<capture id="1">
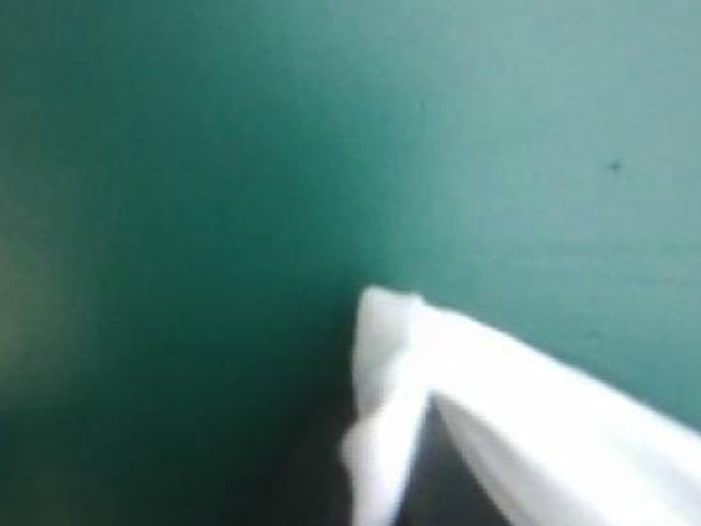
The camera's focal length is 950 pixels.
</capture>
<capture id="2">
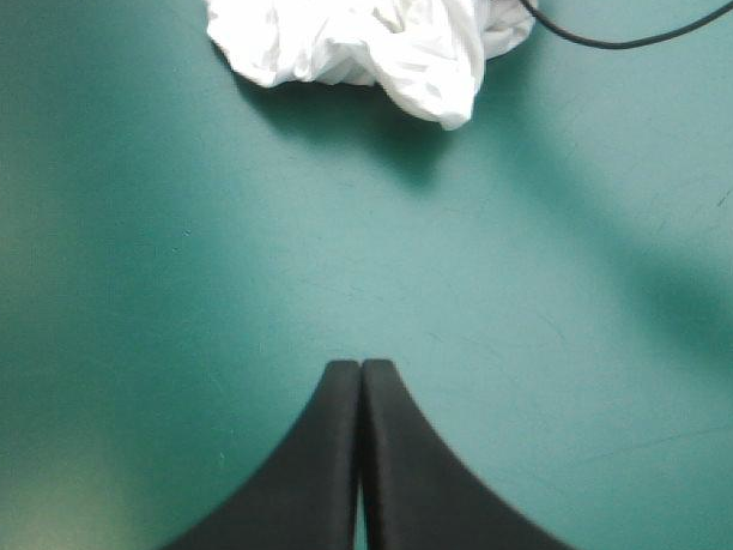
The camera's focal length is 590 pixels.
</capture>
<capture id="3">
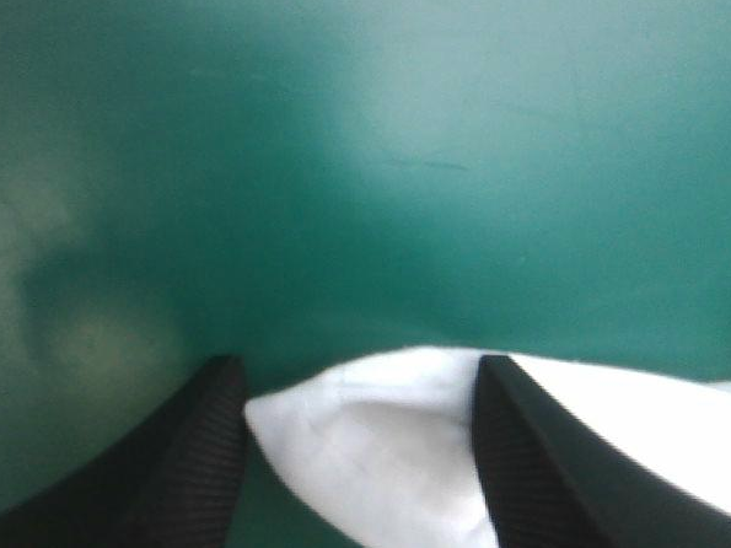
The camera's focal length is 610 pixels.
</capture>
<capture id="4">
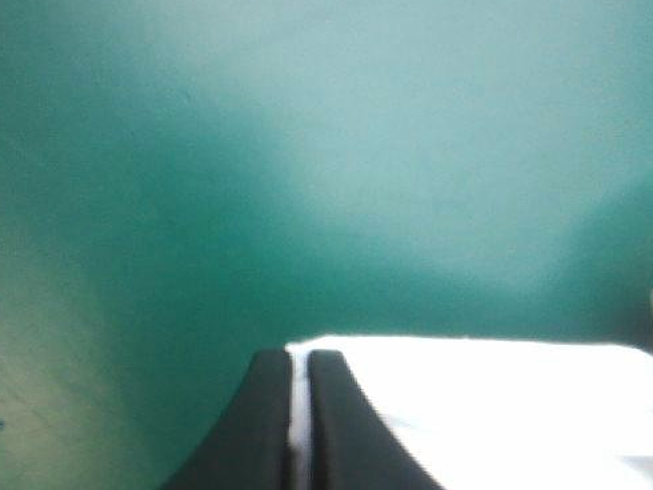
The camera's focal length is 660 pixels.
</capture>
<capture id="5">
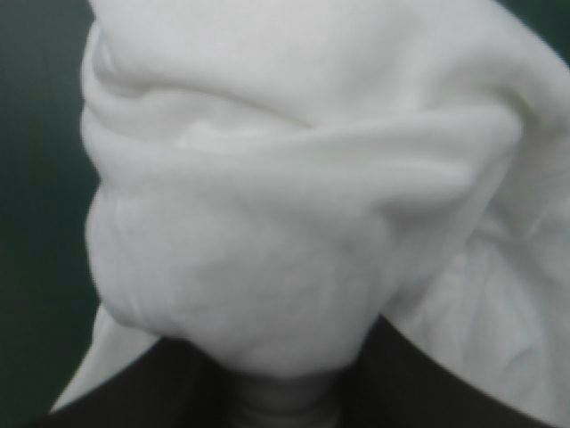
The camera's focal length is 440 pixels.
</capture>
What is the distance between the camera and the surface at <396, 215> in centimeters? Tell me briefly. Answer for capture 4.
Somewhere near 18.8 centimetres.
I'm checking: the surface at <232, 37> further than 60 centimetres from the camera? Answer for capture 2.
no
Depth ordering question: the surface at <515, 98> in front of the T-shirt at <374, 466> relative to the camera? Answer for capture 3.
yes
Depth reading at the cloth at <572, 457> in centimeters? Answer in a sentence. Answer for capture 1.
I'd say 12.2 centimetres.
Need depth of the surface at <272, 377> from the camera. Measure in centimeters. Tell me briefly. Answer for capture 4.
10.4 centimetres, roughly.
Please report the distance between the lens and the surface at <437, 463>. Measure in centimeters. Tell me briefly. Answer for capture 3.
Close to 12.5 centimetres.
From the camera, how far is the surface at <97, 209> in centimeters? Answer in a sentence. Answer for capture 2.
The surface at <97, 209> sits about 39.6 centimetres away.
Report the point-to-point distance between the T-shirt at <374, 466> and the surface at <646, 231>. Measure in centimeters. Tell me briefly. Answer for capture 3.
Somewhere around 6.9 centimetres.
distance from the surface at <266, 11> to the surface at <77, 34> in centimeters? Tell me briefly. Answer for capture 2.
Best guess: 14.0 centimetres.
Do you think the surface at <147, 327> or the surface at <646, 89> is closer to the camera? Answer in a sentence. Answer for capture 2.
It's the surface at <147, 327>.
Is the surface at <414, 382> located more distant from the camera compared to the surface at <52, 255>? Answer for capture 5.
no
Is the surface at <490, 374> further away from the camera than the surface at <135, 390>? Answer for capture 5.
yes
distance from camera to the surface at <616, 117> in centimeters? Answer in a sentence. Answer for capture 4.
The surface at <616, 117> sits about 18.9 centimetres away.
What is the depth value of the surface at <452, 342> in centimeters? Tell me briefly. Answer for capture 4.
About 19.1 centimetres from the camera.
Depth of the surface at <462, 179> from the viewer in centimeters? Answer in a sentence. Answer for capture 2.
Its depth is about 41.8 centimetres.
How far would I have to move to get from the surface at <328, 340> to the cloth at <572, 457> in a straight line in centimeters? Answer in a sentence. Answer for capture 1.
That's roughly 3.4 centimetres.
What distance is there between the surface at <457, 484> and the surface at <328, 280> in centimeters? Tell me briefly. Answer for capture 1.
roughly 3.6 centimetres
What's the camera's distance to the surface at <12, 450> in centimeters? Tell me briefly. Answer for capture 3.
Estimated at 11.3 centimetres.
